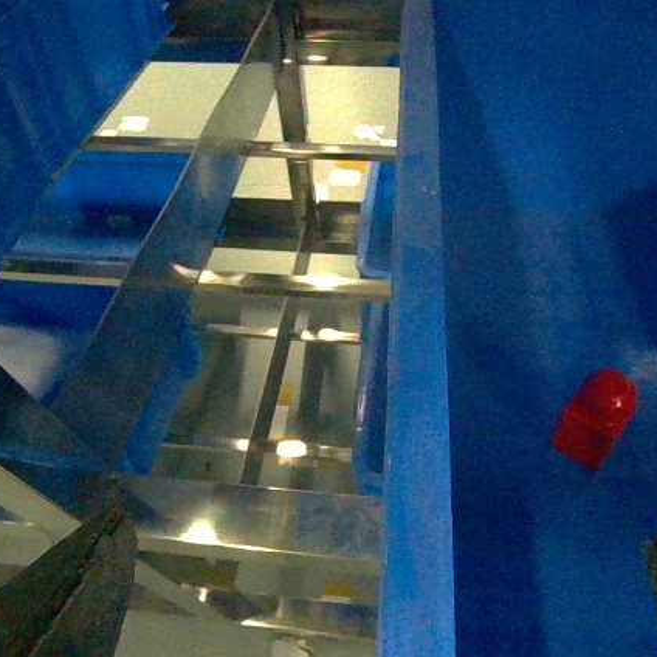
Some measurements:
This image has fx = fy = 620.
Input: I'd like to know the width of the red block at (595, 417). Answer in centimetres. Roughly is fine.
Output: A gripper closing on the red block at (595, 417) needs an opening of about 3 centimeters.
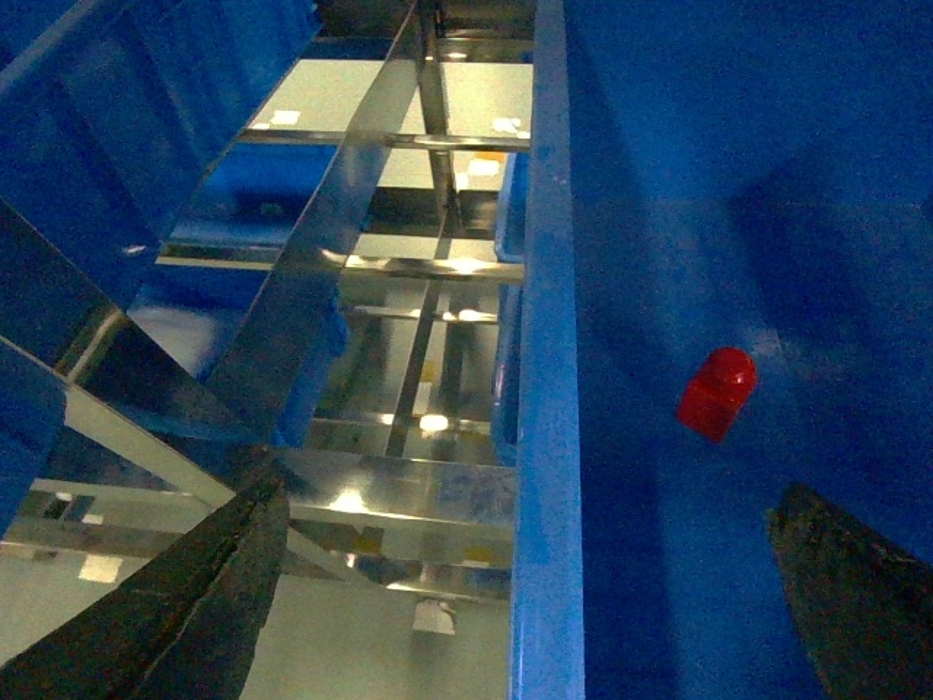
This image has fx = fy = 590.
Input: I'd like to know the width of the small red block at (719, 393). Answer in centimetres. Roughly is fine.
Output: A gripper closing on the small red block at (719, 393) needs an opening of about 3 centimeters.
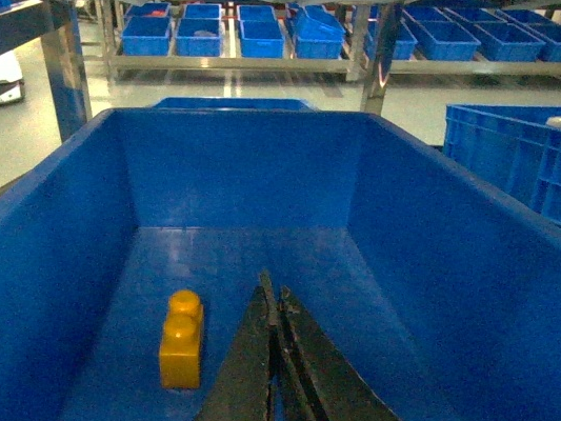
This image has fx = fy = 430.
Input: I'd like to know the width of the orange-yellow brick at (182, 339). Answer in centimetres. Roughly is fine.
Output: A gripper closing on the orange-yellow brick at (182, 339) needs an opening of about 3 centimeters.
